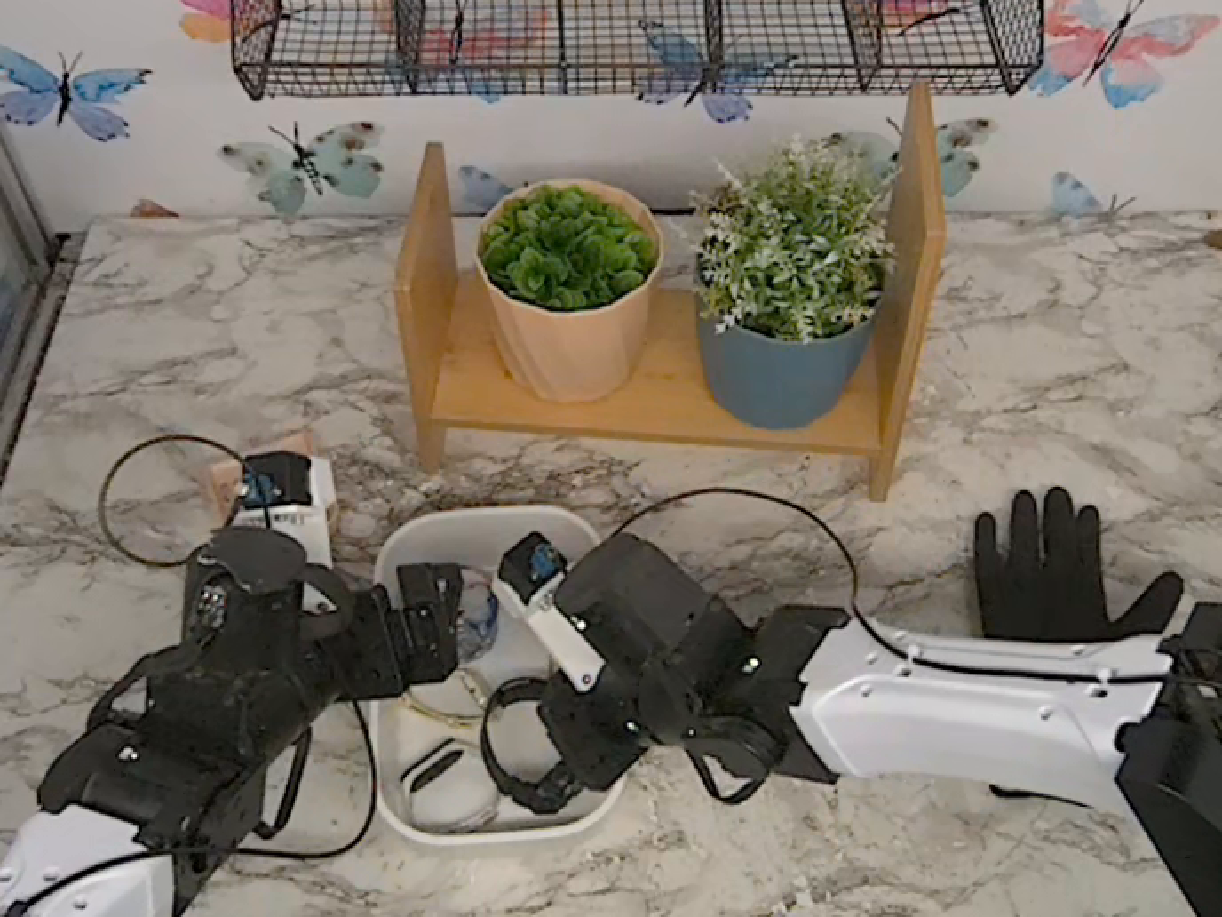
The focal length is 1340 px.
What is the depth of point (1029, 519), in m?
1.032
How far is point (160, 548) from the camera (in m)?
1.028
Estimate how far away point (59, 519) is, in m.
1.041
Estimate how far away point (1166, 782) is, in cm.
47.9
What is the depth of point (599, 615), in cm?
70.5
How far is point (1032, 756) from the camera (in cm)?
54.4
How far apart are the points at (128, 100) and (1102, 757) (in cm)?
95.4
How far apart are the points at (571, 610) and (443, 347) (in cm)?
38.0
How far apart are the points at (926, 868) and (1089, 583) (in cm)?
24.9
